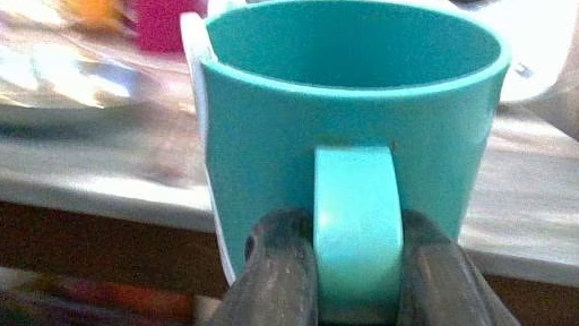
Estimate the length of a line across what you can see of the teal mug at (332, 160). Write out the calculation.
Actual size ≈ 6.5 cm
Endpoints: (206, 160), (480, 160)
Apparent size = 480 − 206 = 274 px
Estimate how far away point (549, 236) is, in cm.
32.9
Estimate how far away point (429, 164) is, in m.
0.093
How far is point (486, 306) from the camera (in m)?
0.064
